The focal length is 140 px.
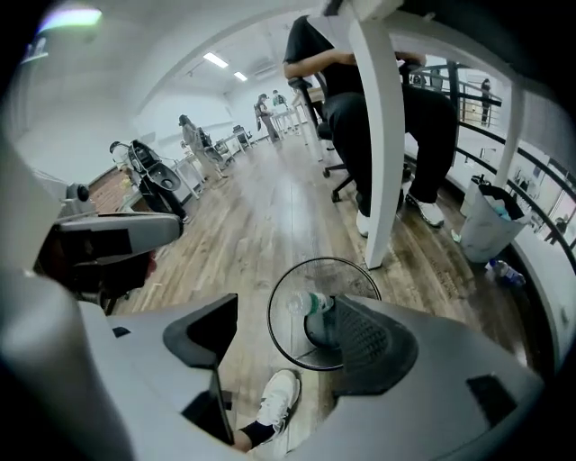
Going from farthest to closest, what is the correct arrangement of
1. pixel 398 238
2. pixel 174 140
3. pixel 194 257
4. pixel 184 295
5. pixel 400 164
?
pixel 174 140 → pixel 194 257 → pixel 184 295 → pixel 398 238 → pixel 400 164

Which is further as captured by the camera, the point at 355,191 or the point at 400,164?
the point at 355,191

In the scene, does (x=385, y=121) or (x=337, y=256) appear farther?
(x=337, y=256)

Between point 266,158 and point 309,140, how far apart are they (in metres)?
0.950

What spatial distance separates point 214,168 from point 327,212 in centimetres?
282.1

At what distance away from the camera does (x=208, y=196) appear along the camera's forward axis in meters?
2.076

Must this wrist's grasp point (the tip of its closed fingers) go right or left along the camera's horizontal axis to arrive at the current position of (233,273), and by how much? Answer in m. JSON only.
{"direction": "left", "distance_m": 0.291}

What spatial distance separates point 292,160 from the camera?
1.772 m

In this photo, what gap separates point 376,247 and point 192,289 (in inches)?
40.63

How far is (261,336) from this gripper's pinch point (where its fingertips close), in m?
0.513

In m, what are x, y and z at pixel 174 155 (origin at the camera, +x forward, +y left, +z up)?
(2.366, 2.543, 1.646)

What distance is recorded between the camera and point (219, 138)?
393.0 cm

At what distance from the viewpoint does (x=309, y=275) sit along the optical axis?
0.567 m

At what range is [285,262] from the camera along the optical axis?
65.9cm

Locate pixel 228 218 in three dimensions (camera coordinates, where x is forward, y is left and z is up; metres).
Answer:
(1.230, 0.544, 0.085)

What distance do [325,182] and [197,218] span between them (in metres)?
1.573

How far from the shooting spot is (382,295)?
1.313ft

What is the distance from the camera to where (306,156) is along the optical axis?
1713 mm

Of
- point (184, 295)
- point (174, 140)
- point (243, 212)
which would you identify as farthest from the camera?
point (174, 140)

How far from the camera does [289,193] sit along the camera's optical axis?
1.138 meters

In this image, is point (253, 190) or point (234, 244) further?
point (253, 190)

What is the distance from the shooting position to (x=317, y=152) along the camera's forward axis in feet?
4.555

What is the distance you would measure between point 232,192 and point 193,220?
2.132 feet

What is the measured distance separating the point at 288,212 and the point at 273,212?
0.135 metres

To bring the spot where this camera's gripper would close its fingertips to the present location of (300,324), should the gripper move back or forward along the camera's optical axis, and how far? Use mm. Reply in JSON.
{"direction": "forward", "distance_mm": 333}

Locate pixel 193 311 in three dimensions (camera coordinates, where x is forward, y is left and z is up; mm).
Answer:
(54, 46, -43)

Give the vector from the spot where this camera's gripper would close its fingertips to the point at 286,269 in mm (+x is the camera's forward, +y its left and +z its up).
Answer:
(521, -12, -149)
